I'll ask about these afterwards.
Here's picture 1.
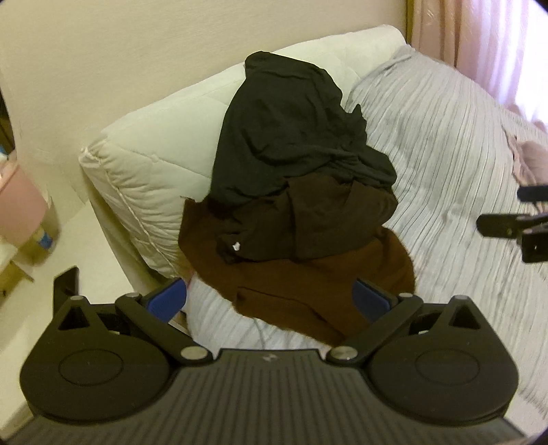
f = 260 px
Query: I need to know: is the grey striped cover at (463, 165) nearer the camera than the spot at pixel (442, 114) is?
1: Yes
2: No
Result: 1
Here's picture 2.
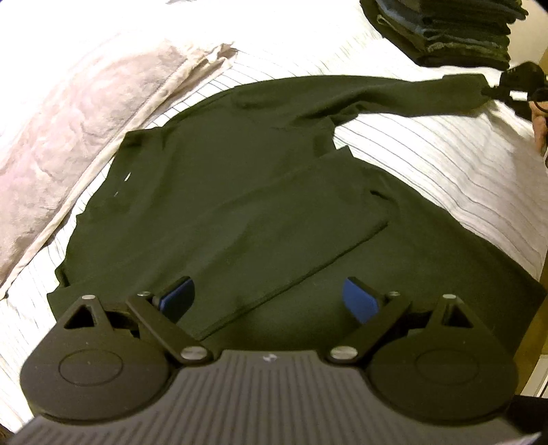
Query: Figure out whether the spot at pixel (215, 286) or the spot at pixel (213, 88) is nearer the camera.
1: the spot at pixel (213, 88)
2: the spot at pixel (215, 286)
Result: 2
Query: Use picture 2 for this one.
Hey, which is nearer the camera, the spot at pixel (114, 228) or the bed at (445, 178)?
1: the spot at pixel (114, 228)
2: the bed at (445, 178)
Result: 2
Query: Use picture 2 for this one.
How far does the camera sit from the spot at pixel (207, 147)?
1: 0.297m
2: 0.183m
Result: 1
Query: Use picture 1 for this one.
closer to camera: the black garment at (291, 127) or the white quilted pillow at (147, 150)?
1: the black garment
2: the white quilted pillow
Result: 2
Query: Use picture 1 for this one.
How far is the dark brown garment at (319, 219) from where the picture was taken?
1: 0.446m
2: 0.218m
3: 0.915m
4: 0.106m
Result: 1
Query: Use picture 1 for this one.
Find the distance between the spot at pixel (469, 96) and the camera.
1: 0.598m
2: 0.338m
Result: 1
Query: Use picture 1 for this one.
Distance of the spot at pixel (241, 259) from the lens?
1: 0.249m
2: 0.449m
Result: 2
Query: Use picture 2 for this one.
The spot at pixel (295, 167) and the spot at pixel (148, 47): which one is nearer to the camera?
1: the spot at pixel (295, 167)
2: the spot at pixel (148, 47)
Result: 1
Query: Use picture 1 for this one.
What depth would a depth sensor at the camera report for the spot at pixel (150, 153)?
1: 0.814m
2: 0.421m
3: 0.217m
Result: 2
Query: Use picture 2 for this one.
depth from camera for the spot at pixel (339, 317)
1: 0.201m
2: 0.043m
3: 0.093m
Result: 1
